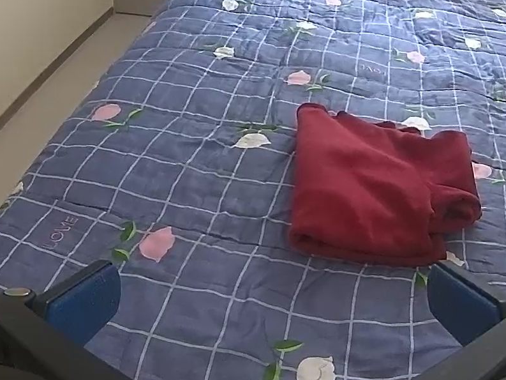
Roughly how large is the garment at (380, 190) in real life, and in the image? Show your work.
True size ≈ 24.7 cm
Edges: (294, 176), (480, 206)
Size in the image = √((480 − 294)² + (206 − 176)²) = 188 px
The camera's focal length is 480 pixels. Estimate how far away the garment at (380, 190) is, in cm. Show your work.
Distance = focal length × true size / size in the image = 480 × 24.7 / 188 = 63.1 cm
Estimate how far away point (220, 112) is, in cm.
78.9
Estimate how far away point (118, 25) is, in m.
2.19
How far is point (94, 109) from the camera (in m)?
0.76
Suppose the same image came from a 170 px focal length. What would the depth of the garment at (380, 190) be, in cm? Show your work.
Distance = focal length × true size / size in the image = 170 × 24.7 / 188 = 22.3 cm
